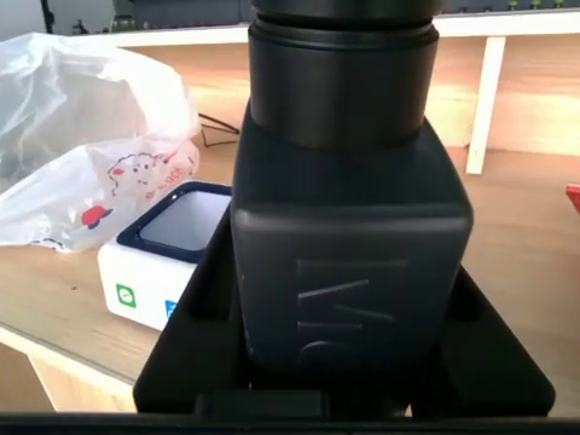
I want to know how far the black bottle located at (343, 206) is from the camera. (Unit: metres) Just the number.
0.06
Looking at this photo, is the spot at pixel (6, 232) farther from the camera than the spot at pixel (335, 186)?
Yes.
Please compute the straight-line distance between the spot at pixel (250, 401) and the spot at pixel (383, 183). (Unit: metres) Just the number.
0.04
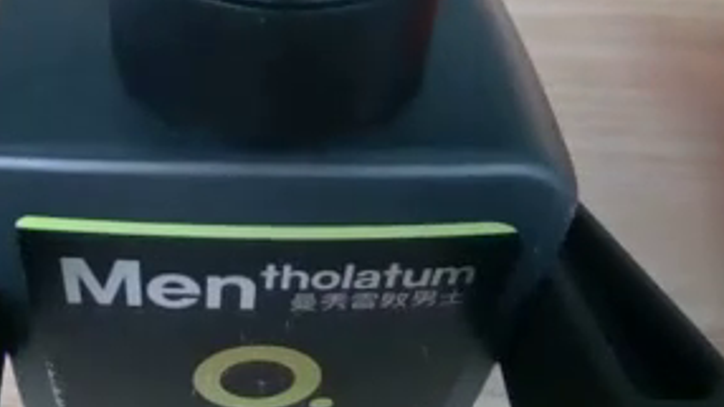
I want to know how far the bottle located at (262, 238) is from the camera. (Unit: metres) Just the number.
0.09
Please compute the straight-line distance between the bottle located at (262, 238) and the spot at pixel (39, 92). (Unit: metres) Just the number.
0.03
